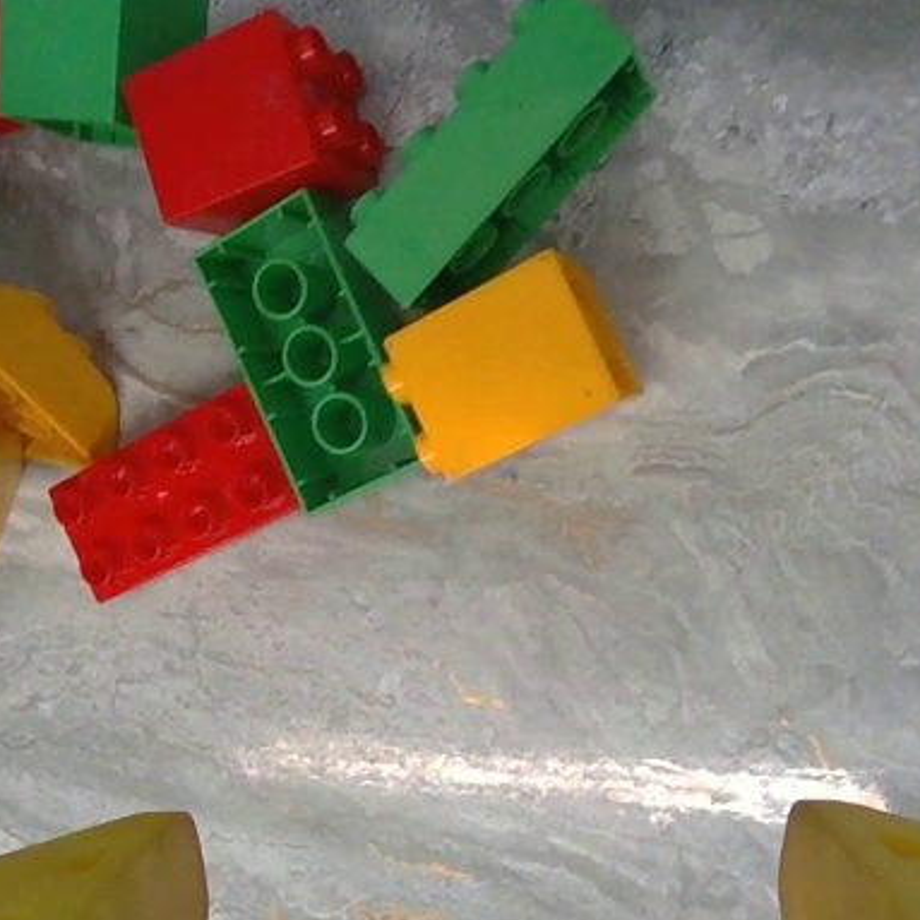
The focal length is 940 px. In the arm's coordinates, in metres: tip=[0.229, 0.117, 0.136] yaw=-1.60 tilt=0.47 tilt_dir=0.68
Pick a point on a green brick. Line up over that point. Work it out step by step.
Green brick: at (541, 114)
Where the gripper would land: (661, 604)
Error right in the picture: about -0.018 m
Error up in the picture: about 0.099 m
Picture right, in the arm's axes = (cos(yaw), sin(yaw)) = (cos(-1.60), sin(-1.60)) = (-0.029, -1.000)
Picture up, in the arm's axes = (-sin(yaw), cos(yaw)) = (1.000, -0.029)
Move = error right * picture right + error up * picture up = -0.018 * (-0.029, -1.000) + 0.099 * (1.000, -0.029) = (0.100, 0.015) m
New position = tip + move = (0.229, 0.117) + (0.100, 0.015) = (0.329, 0.132) m
Length of the move = sqrt(0.100^2 + 0.015^2) = 0.101 m
Lined up already (within 0.02 m)? 0.101 >= 0.02, so no
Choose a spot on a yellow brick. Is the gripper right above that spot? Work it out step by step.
Yellow brick: at (520, 359)
Where the gripper would land: (661, 604)
Error right in the picture: about -0.023 m
Error up in the picture: about 0.053 m
Picture right, in the arm's axes = (cos(yaw), sin(yaw)) = (cos(-1.60), sin(-1.60)) = (-0.029, -1.000)
Picture up, in the arm's axes = (-sin(yaw), cos(yaw)) = (1.000, -0.029)
Move = error right * picture right + error up * picture up = -0.023 * (-0.029, -1.000) + 0.053 * (1.000, -0.029) = (0.054, 0.021) m
New position = tip + move = (0.229, 0.117) + (0.054, 0.021) = (0.283, 0.138) m
Length of the move = sqrt(0.054^2 + 0.021^2) = 0.058 m
Lined up (within 0.02 m)? 0.058 >= 0.02, so no
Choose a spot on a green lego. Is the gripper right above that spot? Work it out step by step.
Green lego: at (99, 3)
Where the gripper would land: (661, 604)
Error right in the picture: about -0.112 m
Error up in the picture: about 0.131 m
Picture right, in the arm's axes = (cos(yaw), sin(yaw)) = (cos(-1.60), sin(-1.60)) = (-0.029, -1.000)
Picture up, in the arm's axes = (-sin(yaw), cos(yaw)) = (1.000, -0.029)
Move = error right * picture right + error up * picture up = -0.112 * (-0.029, -1.000) + 0.131 * (1.000, -0.029) = (0.134, 0.108) m
New position = tip + move = (0.229, 0.117) + (0.134, 0.108) = (0.363, 0.225) m
Length of the move = sqrt(0.134^2 + 0.108^2) = 0.172 m
Lined up (within 0.02 m)? 0.172 >= 0.02, so no
